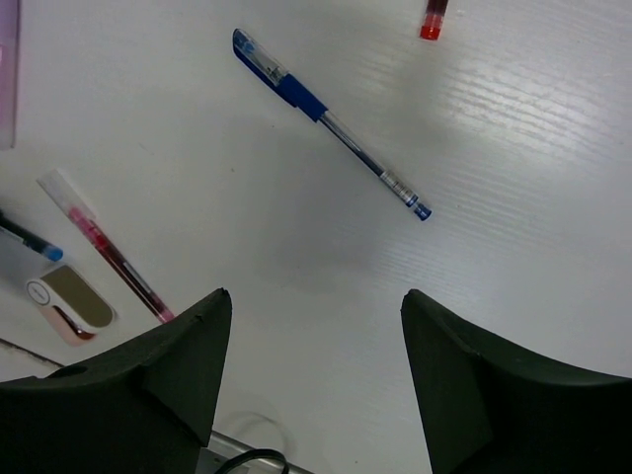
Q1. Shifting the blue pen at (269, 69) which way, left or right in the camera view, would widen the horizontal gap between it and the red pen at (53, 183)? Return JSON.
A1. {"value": "right"}

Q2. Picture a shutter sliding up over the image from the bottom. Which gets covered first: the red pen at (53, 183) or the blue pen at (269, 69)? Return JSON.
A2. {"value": "the red pen"}

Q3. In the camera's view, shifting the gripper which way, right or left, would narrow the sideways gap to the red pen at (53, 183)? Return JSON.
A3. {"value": "left"}

